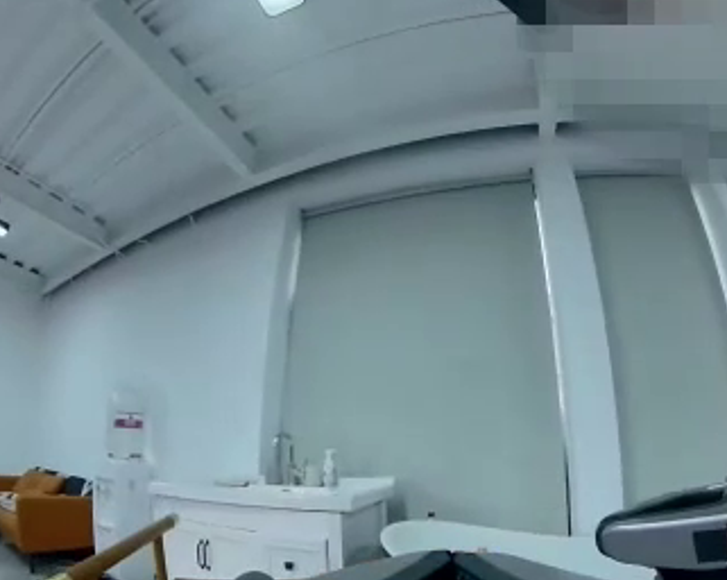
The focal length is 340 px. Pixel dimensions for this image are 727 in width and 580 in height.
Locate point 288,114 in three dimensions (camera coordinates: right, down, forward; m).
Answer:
(-0.516, -1.154, 2.293)

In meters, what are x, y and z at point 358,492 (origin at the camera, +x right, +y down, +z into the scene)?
(-0.046, 0.710, 1.088)

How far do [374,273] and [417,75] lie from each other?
1210 mm

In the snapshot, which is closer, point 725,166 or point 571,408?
point 571,408

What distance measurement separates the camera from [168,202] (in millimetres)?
3000

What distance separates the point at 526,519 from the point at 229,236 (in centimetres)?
272.0

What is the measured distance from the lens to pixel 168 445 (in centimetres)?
214.2

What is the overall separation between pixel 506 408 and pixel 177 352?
7.422ft

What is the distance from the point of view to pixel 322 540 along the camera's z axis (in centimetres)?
97.8

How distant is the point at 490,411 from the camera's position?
5.045 feet

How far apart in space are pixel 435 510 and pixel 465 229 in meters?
1.63

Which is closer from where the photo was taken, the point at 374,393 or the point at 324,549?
the point at 324,549

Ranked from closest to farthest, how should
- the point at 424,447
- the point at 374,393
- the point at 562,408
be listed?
the point at 562,408, the point at 424,447, the point at 374,393

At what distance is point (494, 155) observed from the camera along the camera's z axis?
200.4cm

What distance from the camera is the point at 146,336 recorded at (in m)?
2.71

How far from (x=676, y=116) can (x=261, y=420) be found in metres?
3.06

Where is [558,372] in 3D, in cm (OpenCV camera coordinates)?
(96.4, 38.6, 148.0)

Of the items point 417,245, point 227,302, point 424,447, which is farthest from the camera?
point 227,302

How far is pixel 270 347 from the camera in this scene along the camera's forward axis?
6.873 ft

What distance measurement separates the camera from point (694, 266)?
4.611 feet

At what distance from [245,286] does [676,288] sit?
264.6cm

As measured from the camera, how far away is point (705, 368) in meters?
1.16

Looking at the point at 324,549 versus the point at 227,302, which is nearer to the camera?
the point at 324,549
